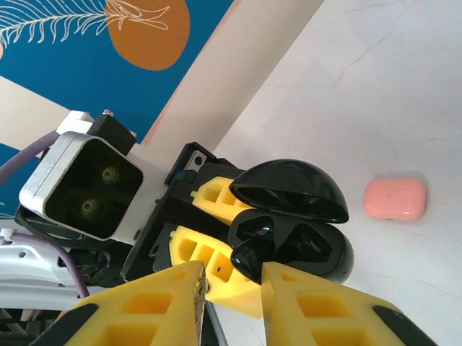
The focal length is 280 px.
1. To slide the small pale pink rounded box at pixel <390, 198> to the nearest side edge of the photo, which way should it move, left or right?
right
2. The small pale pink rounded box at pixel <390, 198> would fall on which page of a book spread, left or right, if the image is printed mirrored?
left
